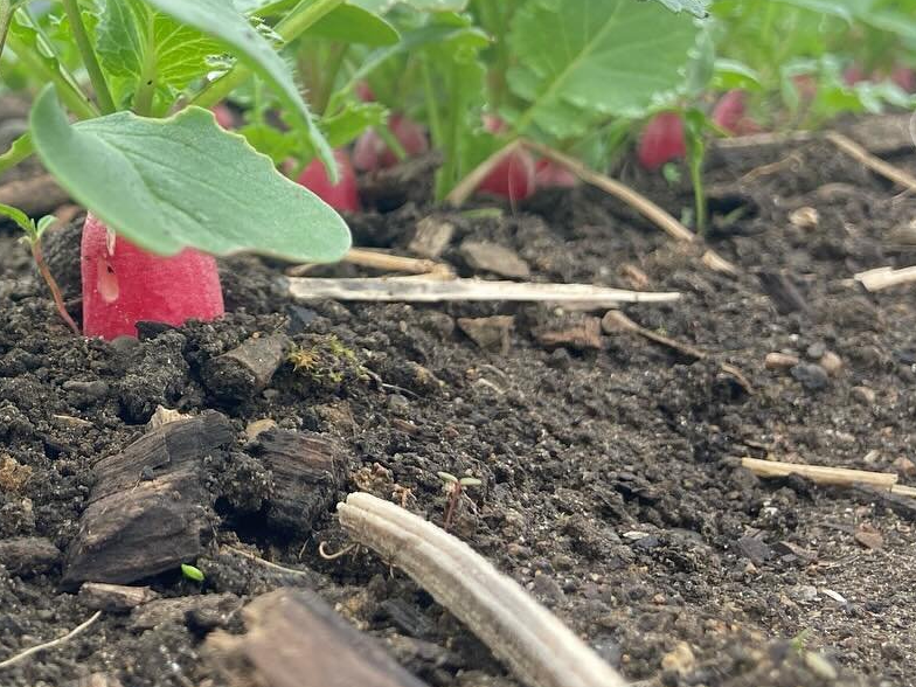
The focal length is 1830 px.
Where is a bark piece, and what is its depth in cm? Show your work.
Pixel: (148, 505)
Endpoints: (77, 585), (221, 414)
Size in the image = sqrt((221 - 77)**2 + (585 - 414)**2) = 224 px
Real size ~ 2.9 cm
Distance = focal length * real size / size in the image = 1830 * 2.9 / 224 = 23.7 cm
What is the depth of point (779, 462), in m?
0.297
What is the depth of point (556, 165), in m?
0.439
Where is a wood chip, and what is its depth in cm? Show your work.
Pixel: (466, 291)
Endpoints: (288, 288), (678, 298)
Size in the image = sqrt((678 - 288)**2 + (298 - 288)**2) = 390 px
Real size ~ 7.2 cm
Distance = focal length * real size / size in the image = 1830 * 7.2 / 390 = 33.8 cm
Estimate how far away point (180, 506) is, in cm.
23.7
